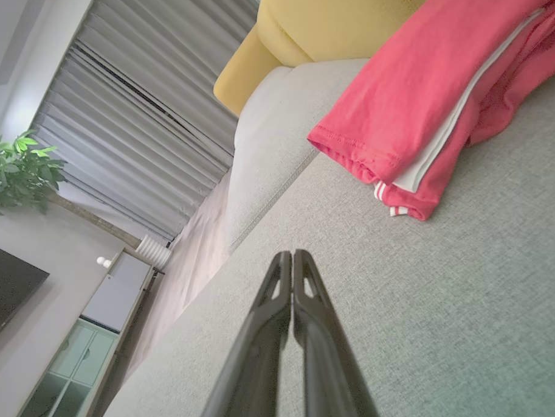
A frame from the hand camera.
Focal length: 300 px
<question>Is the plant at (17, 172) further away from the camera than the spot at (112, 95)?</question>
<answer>No.</answer>
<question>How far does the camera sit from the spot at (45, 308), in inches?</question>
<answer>93.7</answer>
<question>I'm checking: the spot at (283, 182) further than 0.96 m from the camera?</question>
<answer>No.</answer>
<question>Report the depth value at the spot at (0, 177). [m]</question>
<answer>2.744</answer>
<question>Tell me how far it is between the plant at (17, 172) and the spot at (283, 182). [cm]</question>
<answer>319.4</answer>
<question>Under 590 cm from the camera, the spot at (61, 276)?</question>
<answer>Yes.</answer>
